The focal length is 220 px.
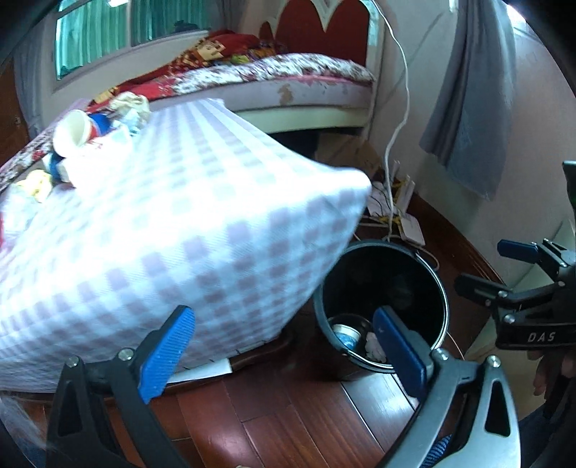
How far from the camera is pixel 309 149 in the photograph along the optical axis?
97.0cm

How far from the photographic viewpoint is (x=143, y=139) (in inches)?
10.31

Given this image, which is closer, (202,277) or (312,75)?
(202,277)

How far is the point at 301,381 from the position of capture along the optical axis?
16.70 inches

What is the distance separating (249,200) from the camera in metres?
0.14

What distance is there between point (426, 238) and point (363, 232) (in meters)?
0.28

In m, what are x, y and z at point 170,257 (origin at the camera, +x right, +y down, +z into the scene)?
(-0.070, 0.007, 0.126)

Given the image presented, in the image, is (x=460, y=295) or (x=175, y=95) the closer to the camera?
(x=460, y=295)

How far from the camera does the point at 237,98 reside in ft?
1.85

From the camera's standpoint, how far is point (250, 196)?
0.14 m

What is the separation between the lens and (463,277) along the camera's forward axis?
11.8 cm

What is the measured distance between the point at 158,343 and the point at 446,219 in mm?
953

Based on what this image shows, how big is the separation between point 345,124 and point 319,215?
865mm

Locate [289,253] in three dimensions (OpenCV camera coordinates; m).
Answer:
(0.007, 0.006, 0.179)

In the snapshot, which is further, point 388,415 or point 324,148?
point 324,148

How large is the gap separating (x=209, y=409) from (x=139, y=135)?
55.9cm

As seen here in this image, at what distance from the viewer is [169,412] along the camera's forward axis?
34.6 centimetres

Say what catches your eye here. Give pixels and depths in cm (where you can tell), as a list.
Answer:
- bin (378, 273): 42.0 cm
- grey cloth (468, 107)
- bed (288, 75): 58.3 cm
- cup (347, 332): 44.1 cm
